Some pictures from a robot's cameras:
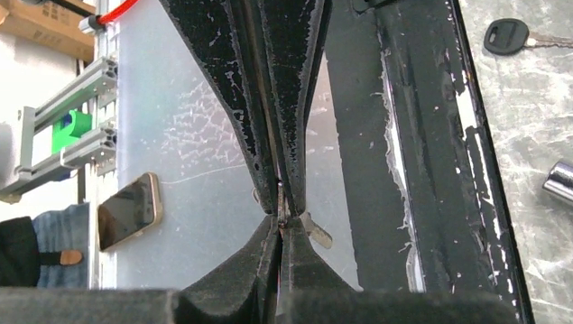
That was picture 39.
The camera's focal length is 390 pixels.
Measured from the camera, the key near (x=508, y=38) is twenty-eight centimetres away.
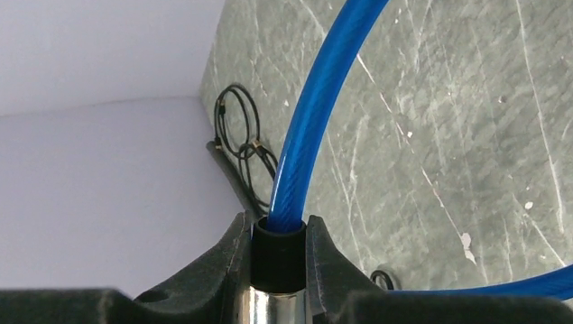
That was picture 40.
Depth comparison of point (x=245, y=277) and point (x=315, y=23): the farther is point (x=315, y=23).
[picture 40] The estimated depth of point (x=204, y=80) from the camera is ninety-five centimetres.
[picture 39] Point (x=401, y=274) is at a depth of thirty centimetres.
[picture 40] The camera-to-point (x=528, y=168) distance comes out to thirty-three centimetres.
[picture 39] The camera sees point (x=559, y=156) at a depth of twenty-six centimetres.
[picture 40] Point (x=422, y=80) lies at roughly forty centimetres from the camera.
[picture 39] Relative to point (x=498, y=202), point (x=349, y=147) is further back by eight centimetres.
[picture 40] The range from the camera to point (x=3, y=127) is eighty-one centimetres.
